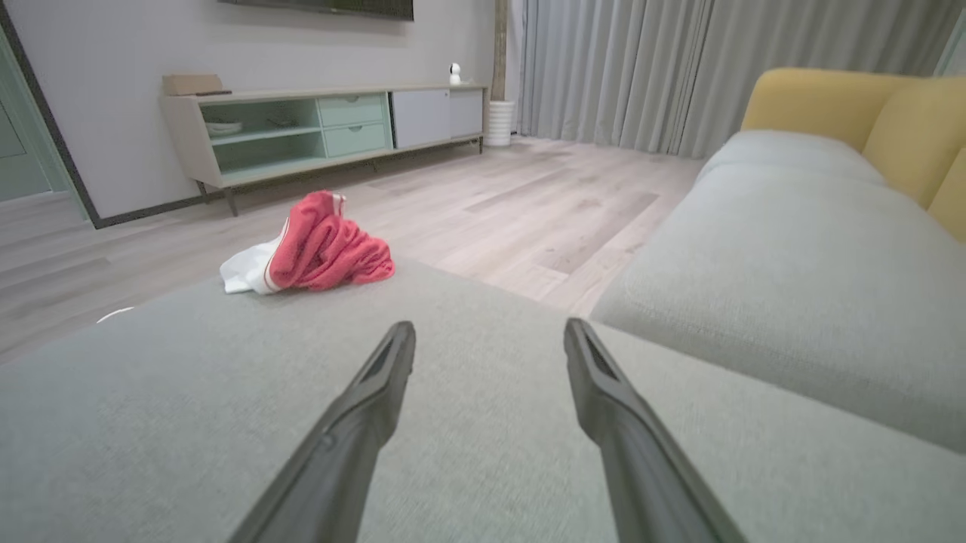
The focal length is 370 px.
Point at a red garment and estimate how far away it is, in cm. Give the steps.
Position in the image: (330, 255)
Edge pixels: (318, 191), (333, 287)
Size in pixels = √((333 - 318)² + (287 - 191)²) = 97 px
Physical size ≈ 10.9 cm
Distance from the camera = focal length × physical size / size in pixels = 370 × 10.9 / 97 = 41.6 cm
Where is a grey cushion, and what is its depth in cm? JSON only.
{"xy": [793, 281], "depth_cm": 48.6}
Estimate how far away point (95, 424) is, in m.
0.267
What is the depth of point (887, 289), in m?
0.462
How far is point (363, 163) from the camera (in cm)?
261.8
